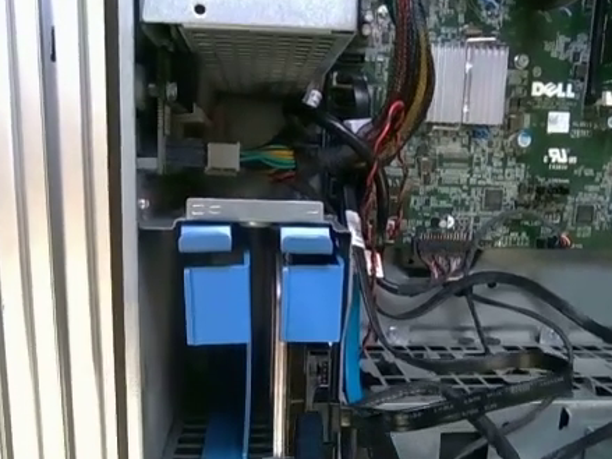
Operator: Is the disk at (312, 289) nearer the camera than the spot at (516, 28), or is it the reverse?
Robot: disk at (312, 289)
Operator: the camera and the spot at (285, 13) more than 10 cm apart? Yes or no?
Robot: Yes.
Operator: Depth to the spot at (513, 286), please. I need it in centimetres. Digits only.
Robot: 34.7
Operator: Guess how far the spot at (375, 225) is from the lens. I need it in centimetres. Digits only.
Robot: 27.1
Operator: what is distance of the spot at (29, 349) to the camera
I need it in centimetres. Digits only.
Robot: 32.7
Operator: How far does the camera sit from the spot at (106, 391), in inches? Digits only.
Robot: 13.2
